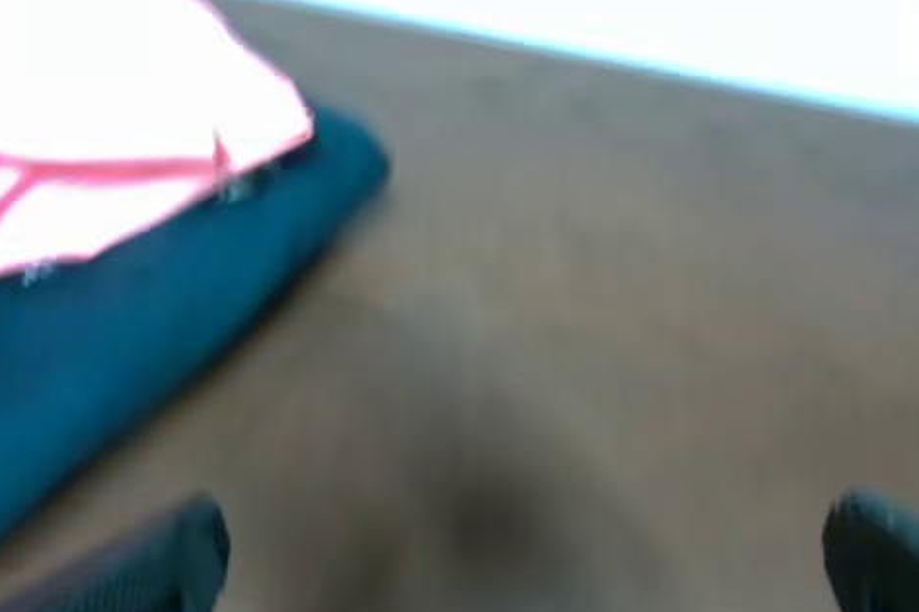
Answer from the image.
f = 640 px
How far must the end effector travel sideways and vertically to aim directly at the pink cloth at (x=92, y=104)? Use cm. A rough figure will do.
left 16 centimeters, then up 4 centimeters
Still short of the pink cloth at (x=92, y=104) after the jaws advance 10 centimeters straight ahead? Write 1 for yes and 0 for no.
1
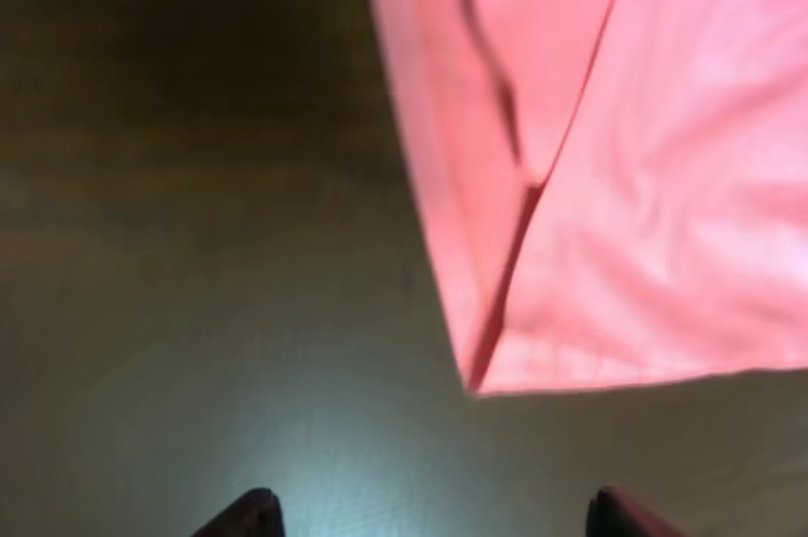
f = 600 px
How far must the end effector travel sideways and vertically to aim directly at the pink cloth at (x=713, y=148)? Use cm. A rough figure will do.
right 11 centimeters, then up 3 centimeters
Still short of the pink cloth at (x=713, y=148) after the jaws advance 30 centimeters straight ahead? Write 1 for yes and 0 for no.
0
